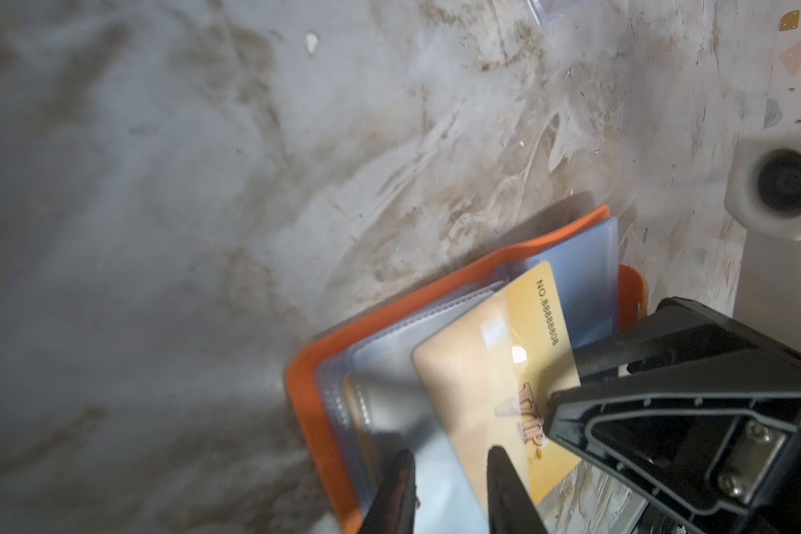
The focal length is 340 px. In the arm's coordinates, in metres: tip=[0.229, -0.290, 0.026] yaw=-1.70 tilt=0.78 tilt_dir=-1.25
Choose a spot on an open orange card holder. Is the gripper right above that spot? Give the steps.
Open orange card holder: pixel (309, 394)
Going straight down, the gripper lands at: (425, 456)
Error right in the image ≈ -0.030 m
Error up in the image ≈ 0.025 m
Image right, in the arm's axes = (cos(yaw), sin(yaw)) = (cos(-1.70), sin(-1.70)) = (-0.129, -0.992)
Image up, in the arm's axes = (-sin(yaw), cos(yaw)) = (0.992, -0.129)
Move = error right × image right + error up × image up = -0.030 × (-0.129, -0.992) + 0.025 × (0.992, -0.129) = (0.029, 0.027) m
New position = tip + move = (0.229, -0.290) + (0.029, 0.027) = (0.258, -0.263) m
Distance to move = √(0.029² + 0.027²) = 0.040 m
Lined up (within 0.02 m)? 0.040 ≥ 0.02, so no
